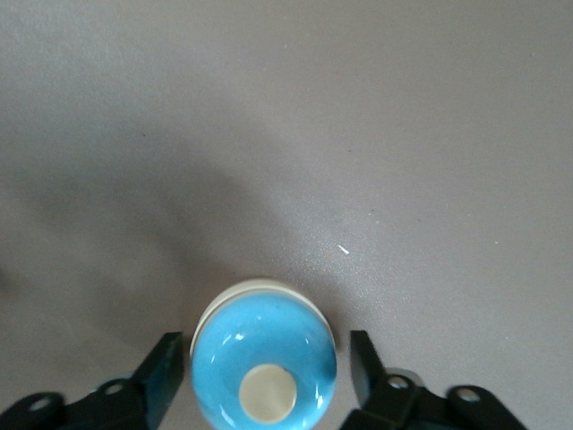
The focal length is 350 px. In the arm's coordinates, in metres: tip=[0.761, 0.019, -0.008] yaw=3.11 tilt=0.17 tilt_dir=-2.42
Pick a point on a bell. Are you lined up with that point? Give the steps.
Bell: pixel (263, 356)
Where the gripper would land: (265, 342)
Error right in the picture: about -0.003 m
Error up in the picture: about 0.009 m, after correcting for the viewing angle (in raw pixels, the point is below the landing spot)
Picture right, in the arm's axes = (cos(yaw), sin(yaw)) = (cos(3.11), sin(3.11)) = (-1.000, 0.032)
Picture up, in the arm's axes = (-sin(yaw), cos(yaw)) = (-0.032, -1.000)
Move = error right * picture right + error up * picture up = -0.003 * (-1.000, 0.032) + 0.009 * (-0.032, -1.000) = (0.003, -0.009) m
Goal = tip + move = (0.761, 0.019) + (0.003, -0.009) = (0.764, 0.010) m
Length of the move = sqrt(0.003^2 + (-0.009)^2) = 0.009 m
Lined up (within 0.02 m)? 0.009 < 0.02, so yes
